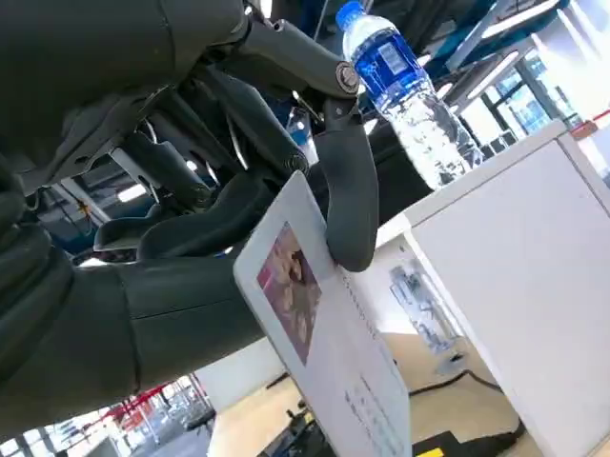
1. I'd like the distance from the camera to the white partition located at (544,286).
32.8 cm.
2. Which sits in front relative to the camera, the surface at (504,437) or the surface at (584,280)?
The surface at (584,280).
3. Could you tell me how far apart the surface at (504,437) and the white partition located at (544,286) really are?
16.6 cm.
